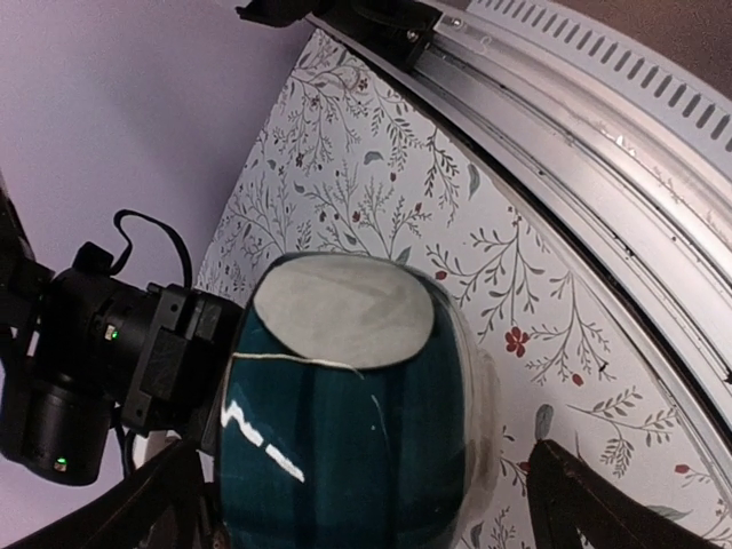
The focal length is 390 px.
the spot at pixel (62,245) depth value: 58.7 centimetres.
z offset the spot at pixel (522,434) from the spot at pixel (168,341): 9.0 centimetres.
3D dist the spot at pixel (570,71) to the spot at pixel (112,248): 76.9 centimetres.
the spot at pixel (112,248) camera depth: 65.2 centimetres.
